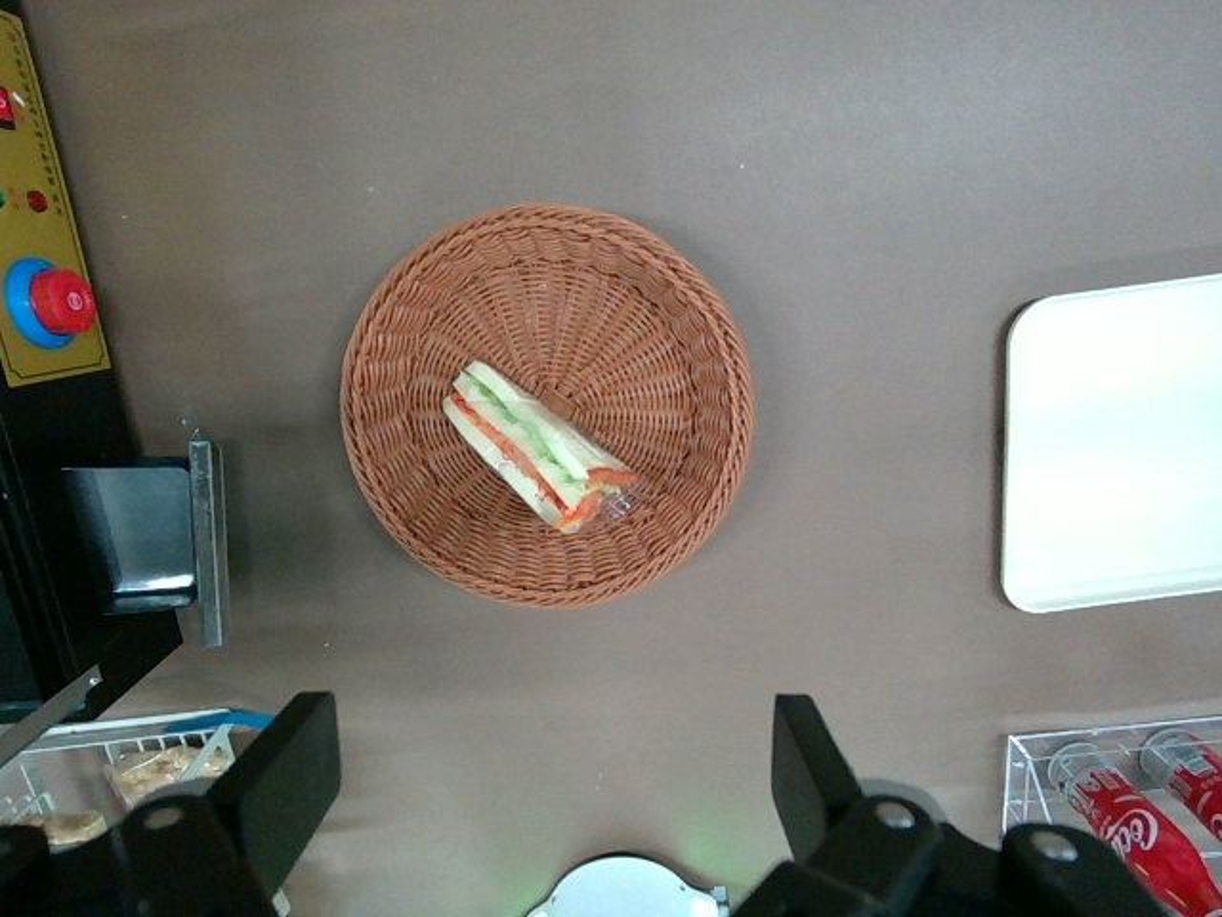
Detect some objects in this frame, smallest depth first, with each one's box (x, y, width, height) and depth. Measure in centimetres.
- wrapped sandwich: [443, 361, 193, 172]; 47.4 cm
- red emergency stop button: [29, 269, 68, 65]; 49.7 cm
- brown wicker basket: [342, 204, 412, 404]; 54.3 cm
- white tray: [1002, 275, 220, 336]; 58.5 cm
- red coca-cola bottle: [1048, 743, 174, 174]; 61.5 cm
- wrapped sandwich: [19, 810, 88, 38]; 63.9 cm
- wrapped sandwich: [107, 745, 124, 63]; 65.2 cm
- white wire basket: [0, 709, 273, 116]; 67.2 cm
- white wire basket: [1002, 716, 220, 165]; 69.3 cm

